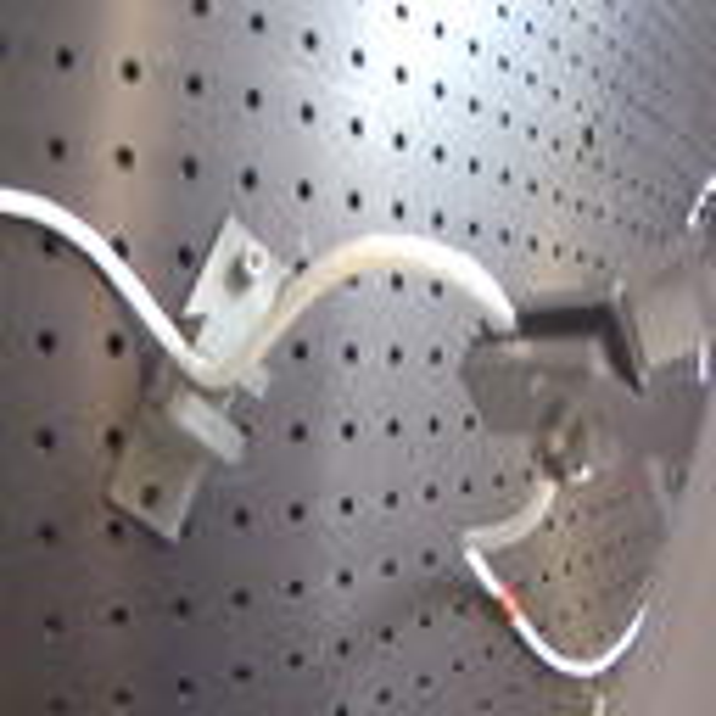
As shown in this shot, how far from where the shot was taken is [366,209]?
0.831ft

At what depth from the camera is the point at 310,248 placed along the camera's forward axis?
0.237m

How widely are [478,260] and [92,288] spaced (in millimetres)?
188

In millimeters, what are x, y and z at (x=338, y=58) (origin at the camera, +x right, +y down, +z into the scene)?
(-11, -99, 243)

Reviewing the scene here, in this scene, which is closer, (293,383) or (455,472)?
(293,383)

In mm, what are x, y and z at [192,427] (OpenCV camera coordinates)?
(-54, 16, 180)

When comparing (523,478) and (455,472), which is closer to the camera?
(455,472)

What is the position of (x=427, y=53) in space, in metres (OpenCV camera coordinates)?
(0.032, -0.114, 0.273)

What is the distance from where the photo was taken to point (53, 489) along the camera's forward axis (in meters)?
0.178

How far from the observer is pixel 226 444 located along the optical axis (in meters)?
0.188

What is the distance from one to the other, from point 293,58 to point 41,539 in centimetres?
17.2

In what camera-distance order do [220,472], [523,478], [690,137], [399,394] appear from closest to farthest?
[220,472] → [399,394] → [523,478] → [690,137]

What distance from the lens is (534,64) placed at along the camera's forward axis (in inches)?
12.75

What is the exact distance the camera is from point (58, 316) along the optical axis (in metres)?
0.179

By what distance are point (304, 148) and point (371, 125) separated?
3.7 centimetres

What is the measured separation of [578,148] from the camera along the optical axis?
35.2cm

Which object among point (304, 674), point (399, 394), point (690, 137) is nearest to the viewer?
point (304, 674)

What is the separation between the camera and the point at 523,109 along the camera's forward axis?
31.8cm

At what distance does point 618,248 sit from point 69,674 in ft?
1.230

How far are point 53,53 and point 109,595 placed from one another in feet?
0.473

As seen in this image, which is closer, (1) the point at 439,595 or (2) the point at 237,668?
(2) the point at 237,668

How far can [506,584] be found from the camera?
317 mm

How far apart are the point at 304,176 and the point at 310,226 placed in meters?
0.016
